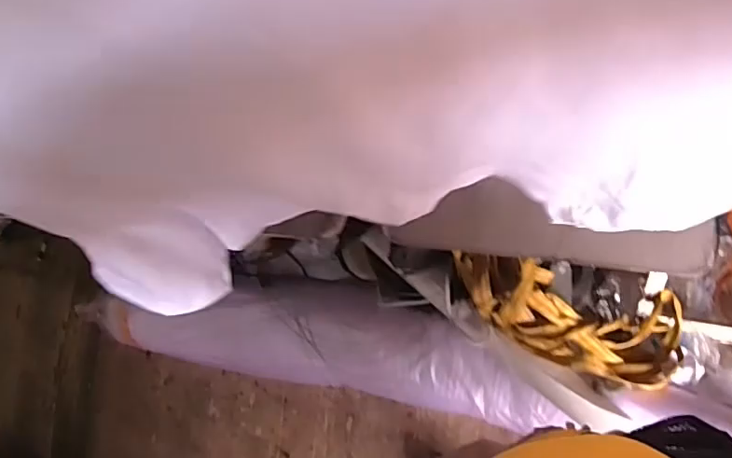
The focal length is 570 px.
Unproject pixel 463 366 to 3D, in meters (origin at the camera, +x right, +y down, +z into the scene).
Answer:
(0.208, 0.298, 1.207)

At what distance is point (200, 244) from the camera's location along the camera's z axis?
482mm

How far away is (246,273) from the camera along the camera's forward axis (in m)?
1.441

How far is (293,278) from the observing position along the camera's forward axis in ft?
4.608

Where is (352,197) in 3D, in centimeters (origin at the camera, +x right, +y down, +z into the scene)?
(-1.2, -2.7, 48.9)

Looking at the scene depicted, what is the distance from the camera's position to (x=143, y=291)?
18.04 inches

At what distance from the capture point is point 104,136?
13.13 inches

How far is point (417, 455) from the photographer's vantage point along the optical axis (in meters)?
1.380

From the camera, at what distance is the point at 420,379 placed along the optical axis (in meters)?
1.257

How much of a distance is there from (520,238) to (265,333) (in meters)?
0.846

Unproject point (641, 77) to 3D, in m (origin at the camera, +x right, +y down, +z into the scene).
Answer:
(0.148, -0.090, 0.289)

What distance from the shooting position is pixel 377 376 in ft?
4.265

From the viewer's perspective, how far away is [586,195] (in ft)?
1.470
